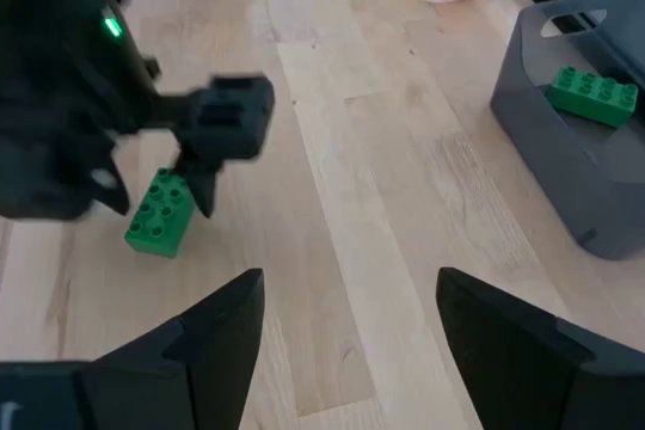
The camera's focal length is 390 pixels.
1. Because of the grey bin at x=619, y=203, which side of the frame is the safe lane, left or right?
left
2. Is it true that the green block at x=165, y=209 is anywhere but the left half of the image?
no
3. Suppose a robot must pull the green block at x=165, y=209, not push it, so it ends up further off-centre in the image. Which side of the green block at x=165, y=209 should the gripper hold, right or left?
left
